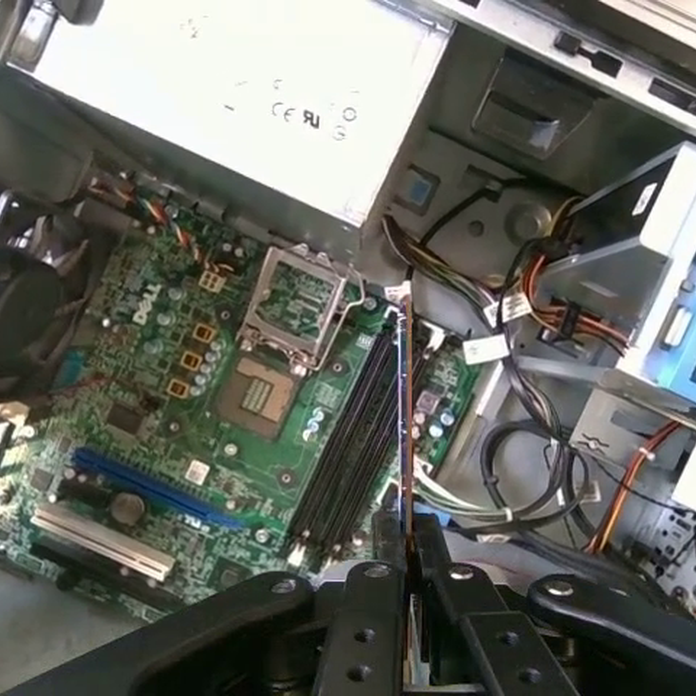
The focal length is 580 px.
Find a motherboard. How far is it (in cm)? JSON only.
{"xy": [209, 448], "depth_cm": 35.0}
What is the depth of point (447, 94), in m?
0.285
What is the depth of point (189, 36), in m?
0.202
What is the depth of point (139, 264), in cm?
34.4
